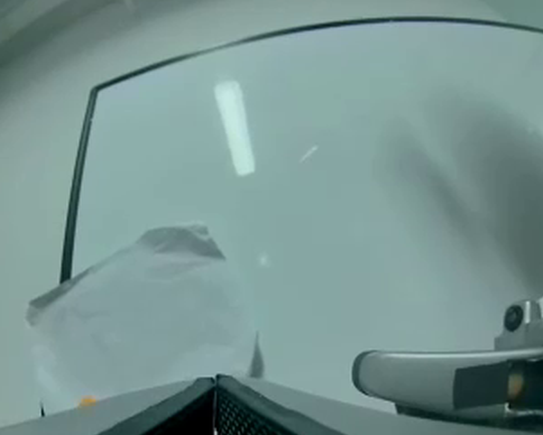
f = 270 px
Estimate the true distance between point (x=159, y=253) and point (x=323, y=26). (Unit: cm) Answer: Approx. 52.9 cm.
Estimate the true distance between point (x=240, y=148) and point (x=329, y=352). (Unit: cm) Answer: Approx. 27.9 cm.
Estimate the true distance between point (x=103, y=112) and point (x=47, y=143). (Unit: cm) Answer: Approx. 78.4 cm.
